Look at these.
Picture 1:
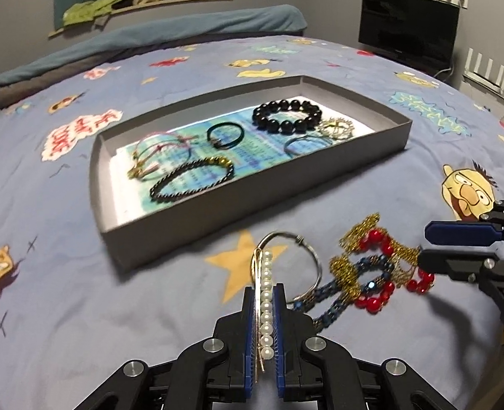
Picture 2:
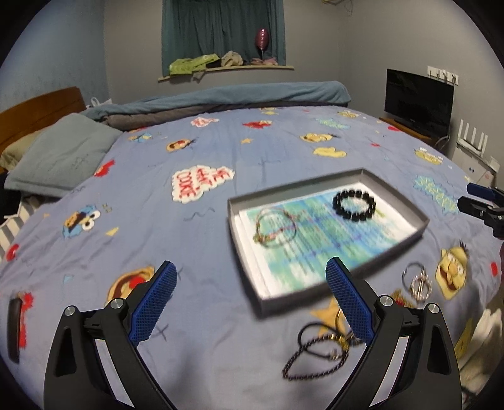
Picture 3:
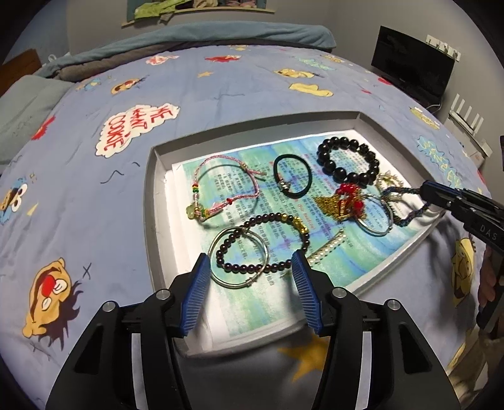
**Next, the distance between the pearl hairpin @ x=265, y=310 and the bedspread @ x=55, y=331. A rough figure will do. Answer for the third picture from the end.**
approx 0.13 m

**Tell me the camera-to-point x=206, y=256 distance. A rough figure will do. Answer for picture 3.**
Roughly 0.12 m from the viewpoint.

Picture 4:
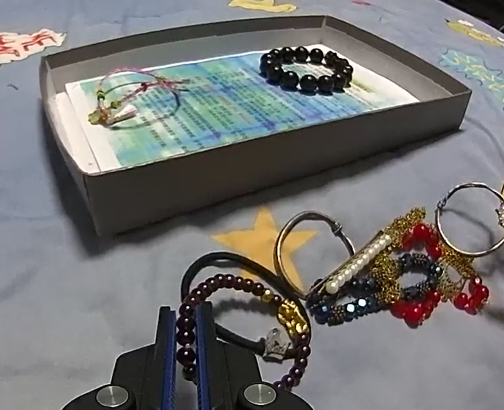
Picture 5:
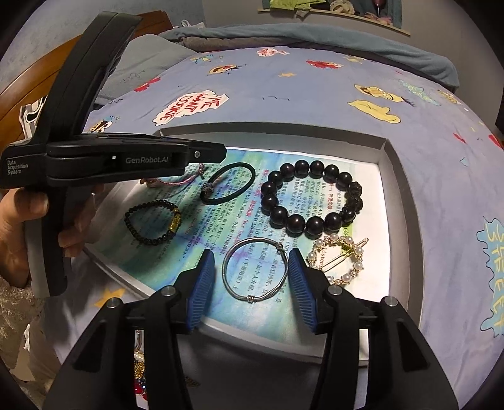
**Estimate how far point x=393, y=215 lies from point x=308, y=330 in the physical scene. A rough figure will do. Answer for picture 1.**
approx 0.14 m

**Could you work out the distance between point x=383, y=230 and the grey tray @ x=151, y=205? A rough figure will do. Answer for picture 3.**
They're about 0.21 m apart.

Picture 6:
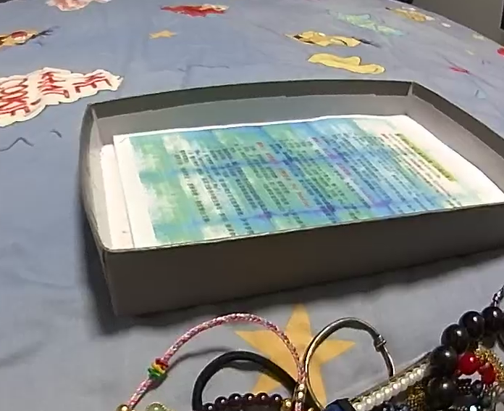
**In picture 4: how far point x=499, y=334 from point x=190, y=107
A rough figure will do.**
roughly 0.25 m

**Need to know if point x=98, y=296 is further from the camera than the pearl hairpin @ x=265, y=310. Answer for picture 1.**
yes

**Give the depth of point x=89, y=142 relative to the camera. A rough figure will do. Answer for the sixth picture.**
The camera is 0.29 m from point x=89, y=142.

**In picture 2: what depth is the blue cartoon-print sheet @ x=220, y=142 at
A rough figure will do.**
The camera is 0.63 m from the blue cartoon-print sheet @ x=220, y=142.

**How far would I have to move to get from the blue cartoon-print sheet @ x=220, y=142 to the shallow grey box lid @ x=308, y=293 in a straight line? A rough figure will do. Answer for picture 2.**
About 0.57 m.

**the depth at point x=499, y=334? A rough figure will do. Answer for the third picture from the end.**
Its depth is about 0.18 m.

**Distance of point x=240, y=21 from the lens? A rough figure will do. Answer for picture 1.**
Depth: 1.03 m.

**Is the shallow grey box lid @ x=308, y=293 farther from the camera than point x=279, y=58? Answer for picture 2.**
no

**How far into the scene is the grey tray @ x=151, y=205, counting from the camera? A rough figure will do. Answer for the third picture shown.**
The depth is 0.14 m.

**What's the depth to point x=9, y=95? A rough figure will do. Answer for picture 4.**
The camera is 0.28 m from point x=9, y=95.

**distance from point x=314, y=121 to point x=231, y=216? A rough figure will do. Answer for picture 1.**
Estimated: 0.17 m.

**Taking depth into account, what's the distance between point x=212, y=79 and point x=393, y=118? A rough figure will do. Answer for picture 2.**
Around 1.96 m.

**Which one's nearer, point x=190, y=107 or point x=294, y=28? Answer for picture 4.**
That would be point x=190, y=107.

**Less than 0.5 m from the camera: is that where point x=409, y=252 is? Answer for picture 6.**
yes

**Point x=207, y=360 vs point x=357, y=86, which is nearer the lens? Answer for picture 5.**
Pretty sure it's point x=207, y=360.

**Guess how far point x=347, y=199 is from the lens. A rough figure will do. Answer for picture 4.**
The depth is 0.22 m.

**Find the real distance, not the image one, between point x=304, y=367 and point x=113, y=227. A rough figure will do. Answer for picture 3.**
About 0.20 m.

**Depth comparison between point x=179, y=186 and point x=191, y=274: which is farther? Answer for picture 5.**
Point x=179, y=186, by depth.

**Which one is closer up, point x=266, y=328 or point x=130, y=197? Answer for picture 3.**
It's point x=266, y=328.

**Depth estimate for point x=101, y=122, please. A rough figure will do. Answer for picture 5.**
I'd estimate 0.43 m.

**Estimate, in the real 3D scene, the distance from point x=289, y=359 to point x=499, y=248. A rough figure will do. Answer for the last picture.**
Close to 0.16 m.

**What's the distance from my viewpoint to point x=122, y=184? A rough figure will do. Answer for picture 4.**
The camera is 0.16 m from point x=122, y=184.

